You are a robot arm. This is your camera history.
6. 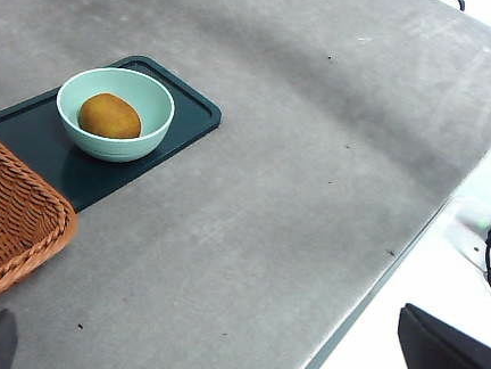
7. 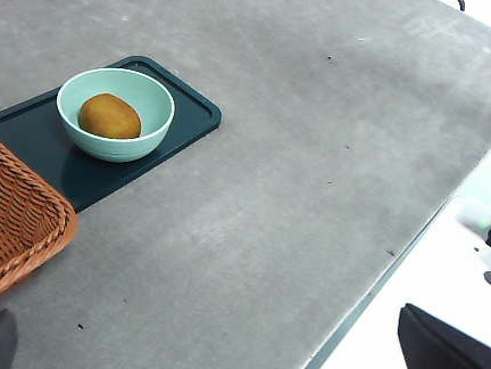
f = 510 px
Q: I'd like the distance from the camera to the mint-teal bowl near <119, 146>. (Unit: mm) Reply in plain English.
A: From where the picture was taken, the mint-teal bowl near <119, 146> is about 520mm away.
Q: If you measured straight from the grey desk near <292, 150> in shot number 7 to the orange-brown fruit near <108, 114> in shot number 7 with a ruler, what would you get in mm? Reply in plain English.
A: The grey desk near <292, 150> in shot number 7 and the orange-brown fruit near <108, 114> in shot number 7 sit about 224mm from each other.
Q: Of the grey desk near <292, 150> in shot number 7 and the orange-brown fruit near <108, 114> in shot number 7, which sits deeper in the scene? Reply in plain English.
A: Measured from the camera, the farther of the grey desk near <292, 150> in shot number 7 and the orange-brown fruit near <108, 114> in shot number 7 is the grey desk.
